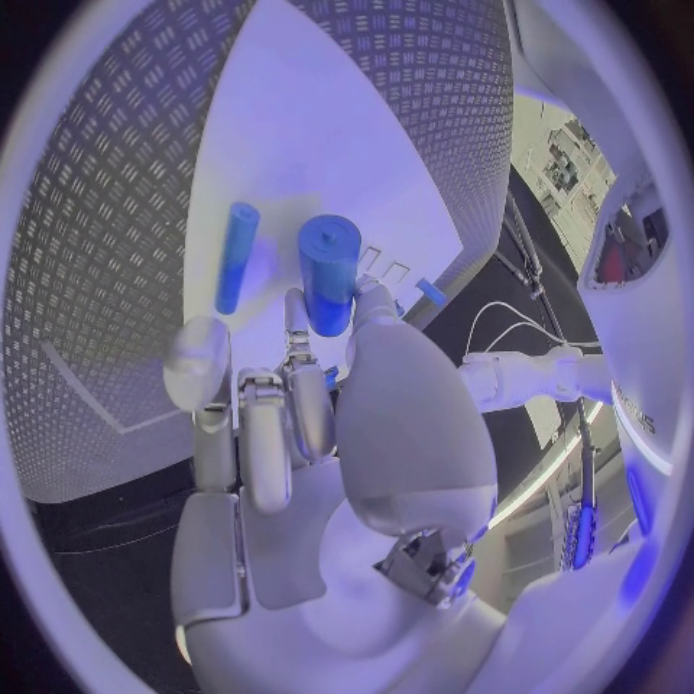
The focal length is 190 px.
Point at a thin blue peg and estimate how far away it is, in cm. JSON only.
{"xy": [237, 256], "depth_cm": 7.8}
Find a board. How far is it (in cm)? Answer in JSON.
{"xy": [311, 130], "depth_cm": 6.6}
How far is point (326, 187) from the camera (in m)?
0.09
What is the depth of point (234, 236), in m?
0.07
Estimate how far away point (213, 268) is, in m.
0.09
